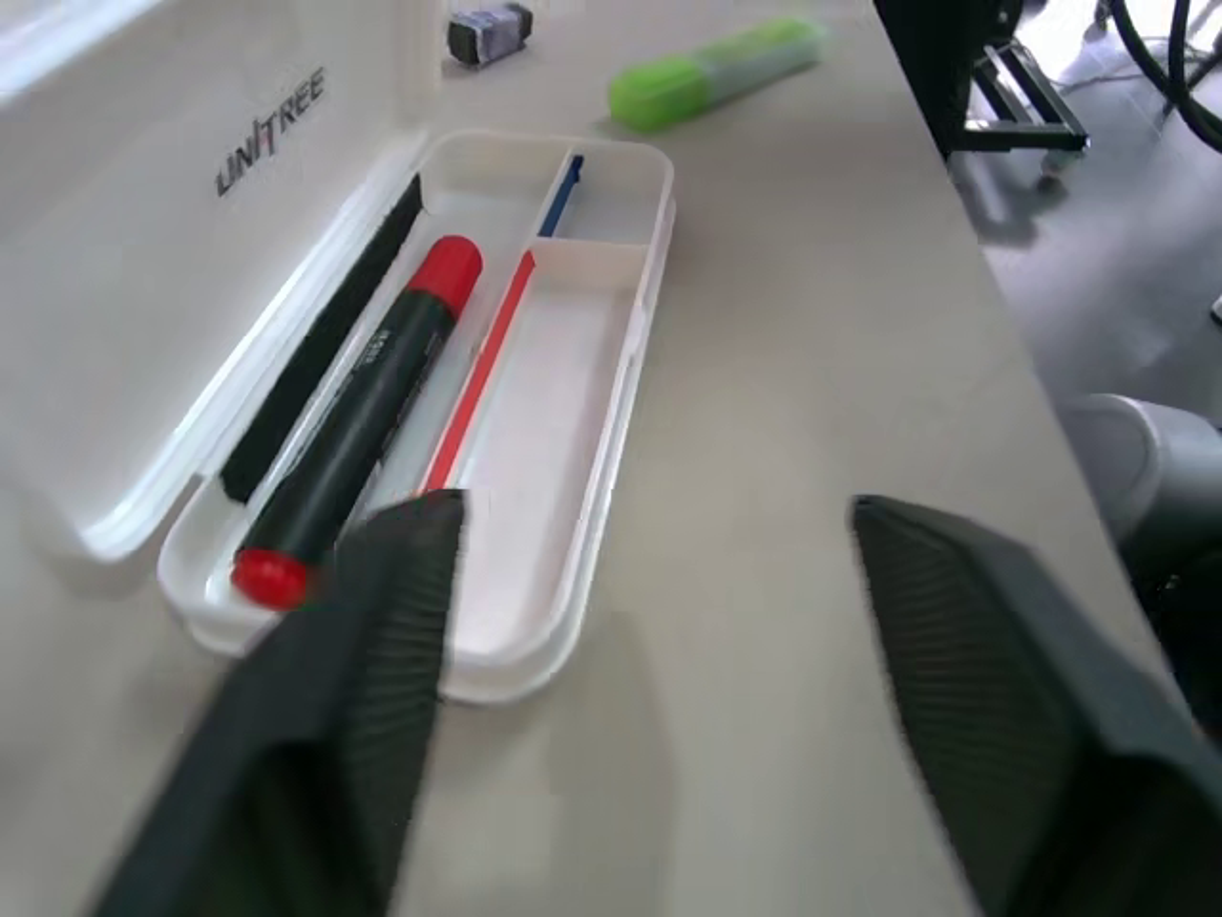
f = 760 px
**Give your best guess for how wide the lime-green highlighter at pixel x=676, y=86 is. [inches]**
0.8

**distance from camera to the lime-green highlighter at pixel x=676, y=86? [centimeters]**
27.5

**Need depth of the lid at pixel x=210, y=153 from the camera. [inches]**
5.6

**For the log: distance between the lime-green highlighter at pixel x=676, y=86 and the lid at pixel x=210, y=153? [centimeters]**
18.4

